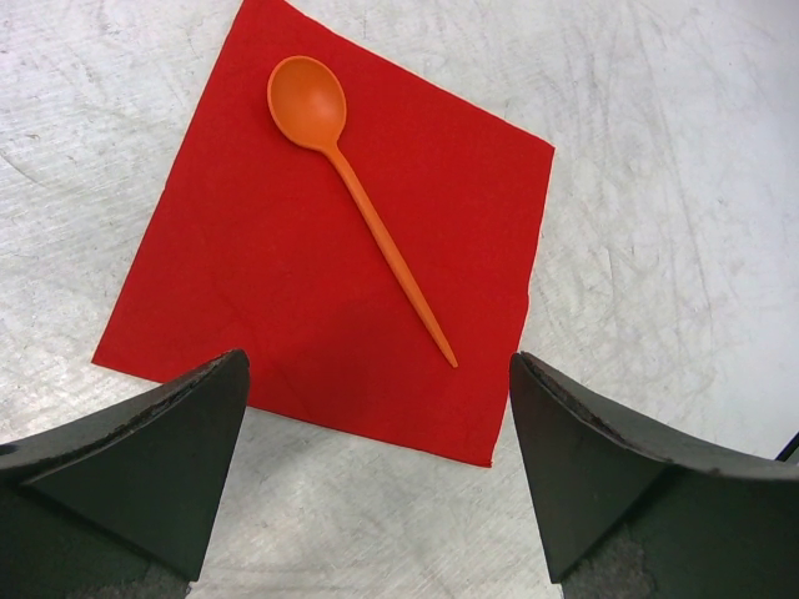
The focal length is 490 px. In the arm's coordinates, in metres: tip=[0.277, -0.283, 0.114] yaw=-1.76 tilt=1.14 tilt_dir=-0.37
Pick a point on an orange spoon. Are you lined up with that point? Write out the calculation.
Orange spoon: pixel (306, 94)
Going straight down, the gripper lands at: (316, 379)
Gap right in the picture ≈ -0.016 m
Gap up in the picture ≈ 0.141 m
Picture right, in the arm's axes = (cos(yaw), sin(yaw)) = (cos(-1.76), sin(-1.76)) = (-0.188, -0.982)
Picture up, in the arm's axes = (-sin(yaw), cos(yaw)) = (0.982, -0.188)
Move = gap right * picture right + gap up * picture up = -0.016 * (-0.188, -0.982) + 0.141 * (0.982, -0.188) = (0.141, -0.011) m
Goal = tip + move = (0.277, -0.283) + (0.141, -0.011) = (0.418, -0.294) m
Length of the move = sqrt(0.141^2 + (-0.011)^2) = 0.141 m
Lined up (within 0.02 m)? 0.141 >= 0.02, so no
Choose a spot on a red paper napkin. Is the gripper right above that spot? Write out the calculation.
Red paper napkin: pixel (259, 258)
Going straight down, the gripper lands at: (316, 379)
Gap right in the picture ≈ -0.031 m
Gap up in the picture ≈ 0.056 m
Picture right, in the arm's axes = (cos(yaw), sin(yaw)) = (cos(-1.76), sin(-1.76)) = (-0.188, -0.982)
Picture up, in the arm's axes = (-sin(yaw), cos(yaw)) = (0.982, -0.188)
Move = gap right * picture right + gap up * picture up = -0.031 * (-0.188, -0.982) + 0.056 * (0.982, -0.188) = (0.061, 0.020) m
Goal = tip + move = (0.277, -0.283) + (0.061, 0.020) = (0.338, -0.263) m
Length of the move = sqrt(0.061^2 + 0.020^2) = 0.064 m
Lined up (within 0.02 m)? 0.064 >= 0.02, so no
